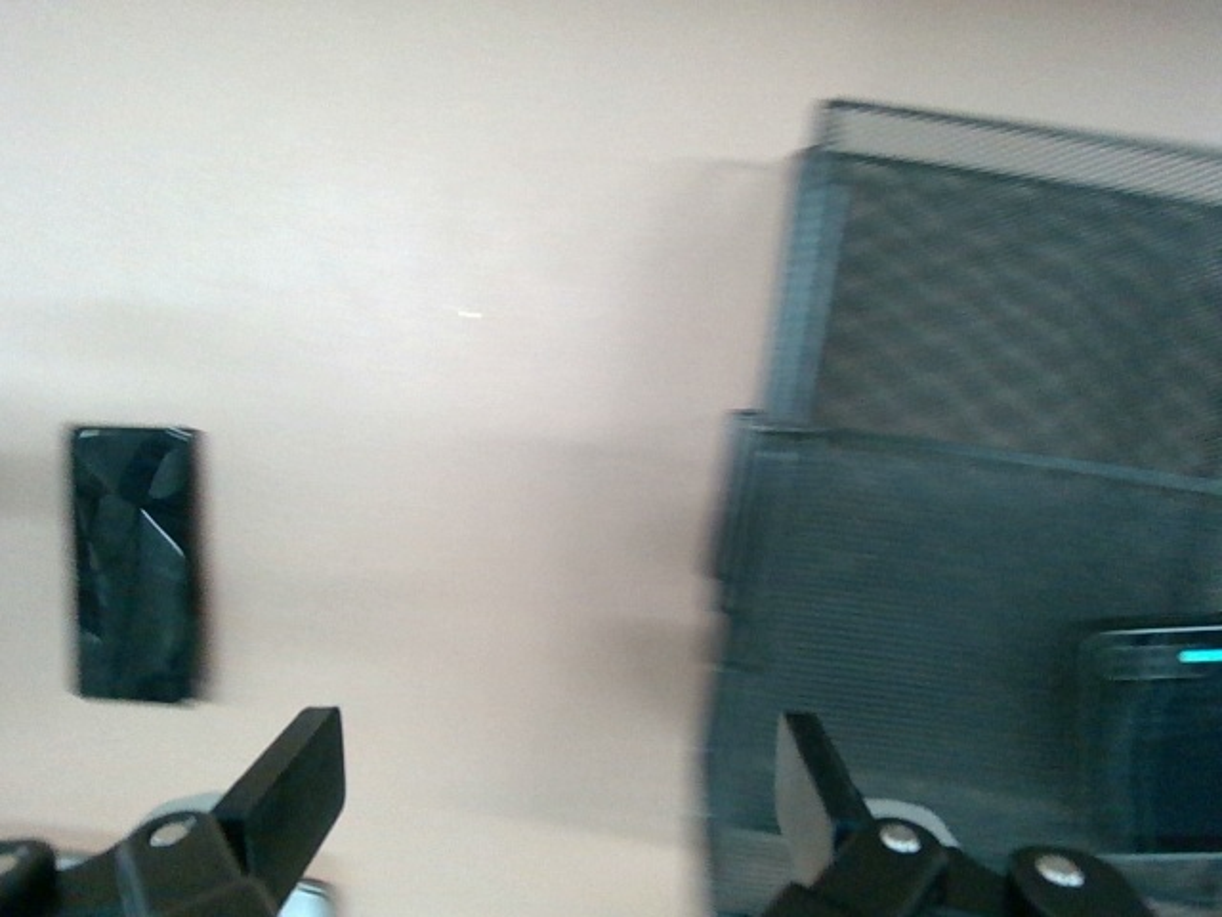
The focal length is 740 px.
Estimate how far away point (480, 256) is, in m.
0.388
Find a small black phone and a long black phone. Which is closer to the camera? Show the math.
Small black phone: pixel (1154, 738), depth ≈ 25.1 cm
Long black phone: pixel (134, 560), depth ≈ 41.3 cm
Comparison: 25.1 < 41.3
Closer to the camera: small black phone
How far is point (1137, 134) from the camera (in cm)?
36.1
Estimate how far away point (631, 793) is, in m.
0.413
